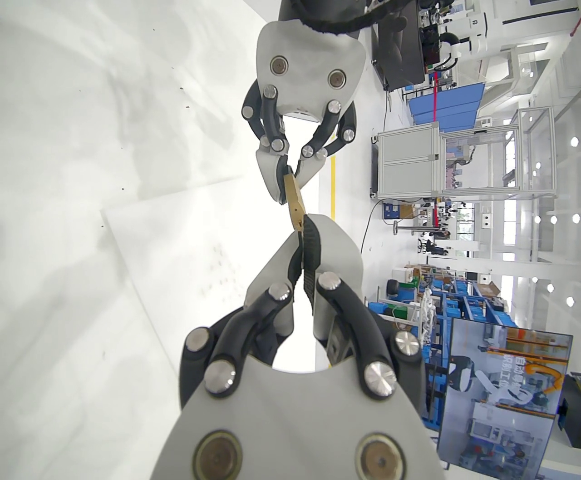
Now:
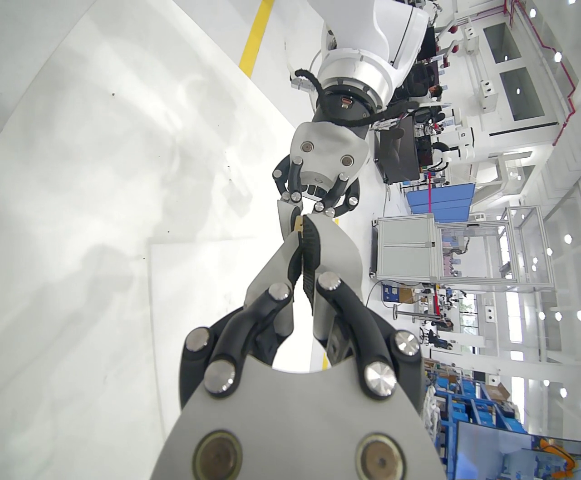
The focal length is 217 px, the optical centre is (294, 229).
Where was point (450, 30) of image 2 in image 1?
out of view
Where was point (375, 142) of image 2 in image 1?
[372, 37]
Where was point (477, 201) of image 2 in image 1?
[485, 103]
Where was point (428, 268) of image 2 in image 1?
[430, 182]
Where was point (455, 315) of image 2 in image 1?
[452, 224]
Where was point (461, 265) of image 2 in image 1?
[463, 176]
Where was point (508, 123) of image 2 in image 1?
[524, 8]
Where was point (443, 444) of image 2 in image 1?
[438, 333]
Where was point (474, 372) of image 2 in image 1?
[467, 273]
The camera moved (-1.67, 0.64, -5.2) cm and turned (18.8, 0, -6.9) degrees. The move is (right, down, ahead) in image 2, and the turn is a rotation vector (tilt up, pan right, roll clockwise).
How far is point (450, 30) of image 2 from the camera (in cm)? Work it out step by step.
In image 1: out of view, so can't triangulate
Estimated depth: about 409.0 cm
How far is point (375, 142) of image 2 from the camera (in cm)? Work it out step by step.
In image 1: (372, 37)
Lens distortion: too large to triangulate
Estimated depth: about 382.9 cm
